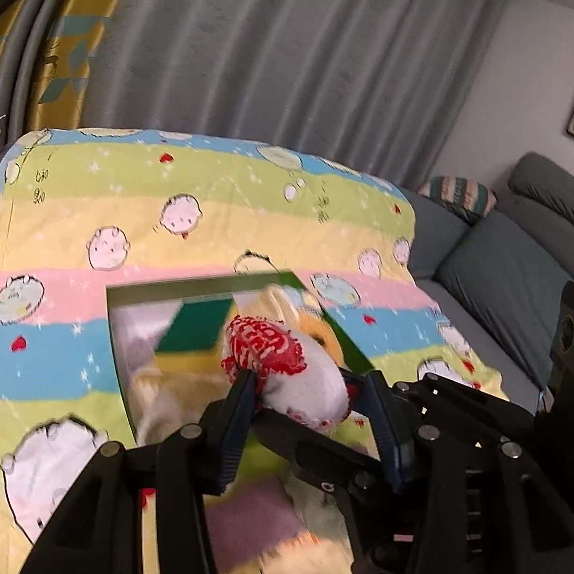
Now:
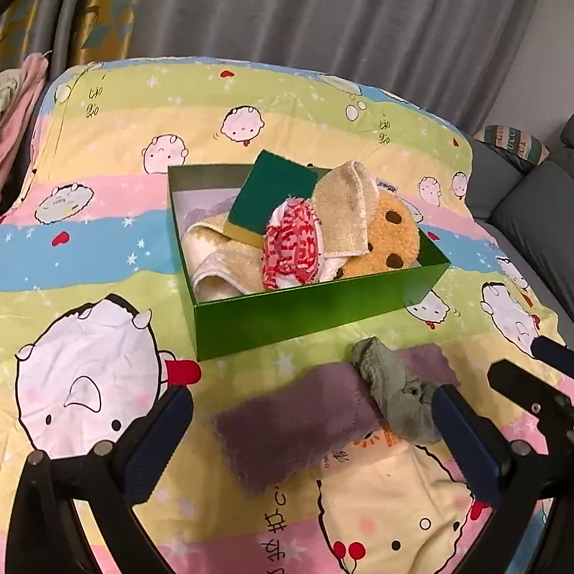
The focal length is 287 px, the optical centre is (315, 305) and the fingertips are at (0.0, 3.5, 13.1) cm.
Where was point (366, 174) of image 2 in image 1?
[284, 297]
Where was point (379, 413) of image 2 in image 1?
[301, 522]
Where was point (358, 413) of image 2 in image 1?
[284, 522]
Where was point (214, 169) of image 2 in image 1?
[147, 287]
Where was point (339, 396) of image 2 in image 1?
[268, 510]
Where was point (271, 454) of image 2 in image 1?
[221, 555]
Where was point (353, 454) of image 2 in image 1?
[284, 551]
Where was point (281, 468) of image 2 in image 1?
[228, 564]
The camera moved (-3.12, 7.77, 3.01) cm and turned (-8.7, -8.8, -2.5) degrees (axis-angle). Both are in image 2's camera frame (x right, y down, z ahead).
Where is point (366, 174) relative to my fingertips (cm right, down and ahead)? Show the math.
Match in image 1: (284, 297)
Lens distortion: too large to triangulate
Estimated depth ≈ 25.1 cm
Right of the camera ≈ 4.9 cm
Down from the camera ≈ -12.5 cm
From the fingertips = (right, down, depth) - fingertips = (4.9, -12.5, 25.1) - (0.0, 3.5, 13.1) = (4.9, -16.0, 12.0) cm
Is that point where the fingertips would close? no
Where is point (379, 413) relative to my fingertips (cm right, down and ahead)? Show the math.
Match in image 1: (301, 522)
Lens distortion: too large to triangulate
Estimated depth ≈ 19.1 cm
Right of the camera ≈ 4.6 cm
Down from the camera ≈ 7.7 cm
From the fingertips = (right, down, depth) - fingertips = (4.6, 7.7, 19.1) - (0.0, 3.5, 13.1) = (4.6, 4.2, 6.0) cm
Is that point where the fingertips would close? no
